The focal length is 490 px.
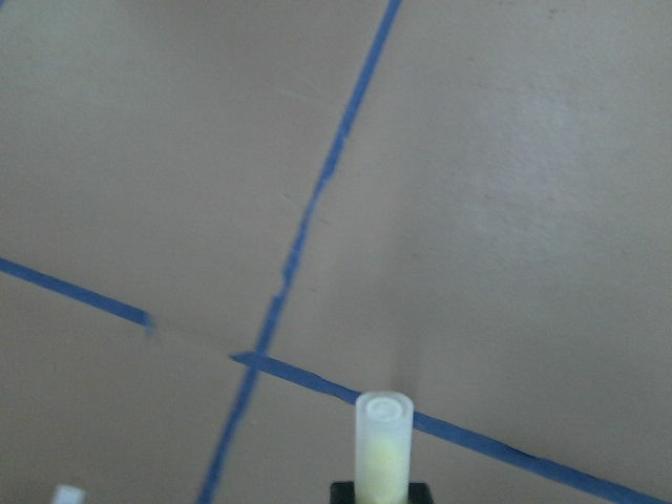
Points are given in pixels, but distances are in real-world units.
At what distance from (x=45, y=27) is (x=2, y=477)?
40.4 centimetres

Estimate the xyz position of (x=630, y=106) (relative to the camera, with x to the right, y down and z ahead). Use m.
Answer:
(0.208, -0.102, 0.343)

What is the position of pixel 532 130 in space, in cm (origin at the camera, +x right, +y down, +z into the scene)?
(14.1, -8.6, 34.9)

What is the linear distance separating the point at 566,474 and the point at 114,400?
0.959 feet

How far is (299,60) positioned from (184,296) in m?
0.215

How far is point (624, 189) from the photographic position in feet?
1.064

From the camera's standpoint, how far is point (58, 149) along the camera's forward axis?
0.420 metres

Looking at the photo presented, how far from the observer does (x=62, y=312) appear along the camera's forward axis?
367 millimetres

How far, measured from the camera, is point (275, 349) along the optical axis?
329 millimetres

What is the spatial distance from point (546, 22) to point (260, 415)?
36.0cm

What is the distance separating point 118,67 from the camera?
43.9 centimetres

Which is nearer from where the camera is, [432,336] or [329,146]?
[432,336]

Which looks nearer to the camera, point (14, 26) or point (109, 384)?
point (109, 384)

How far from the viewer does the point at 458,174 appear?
348 mm

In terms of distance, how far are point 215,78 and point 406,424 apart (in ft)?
1.180

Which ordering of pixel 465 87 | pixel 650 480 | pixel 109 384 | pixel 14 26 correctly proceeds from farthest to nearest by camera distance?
1. pixel 14 26
2. pixel 465 87
3. pixel 109 384
4. pixel 650 480

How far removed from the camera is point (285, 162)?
37.7 centimetres

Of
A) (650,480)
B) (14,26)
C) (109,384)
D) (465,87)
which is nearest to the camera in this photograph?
(650,480)

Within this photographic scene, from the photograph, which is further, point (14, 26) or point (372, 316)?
point (14, 26)

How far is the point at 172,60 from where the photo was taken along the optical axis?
430 mm

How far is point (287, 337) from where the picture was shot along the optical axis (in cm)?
33.0

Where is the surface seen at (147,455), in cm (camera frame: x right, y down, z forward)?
(-12.5, 13.5, 32.0)

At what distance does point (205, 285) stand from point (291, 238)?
7.1cm
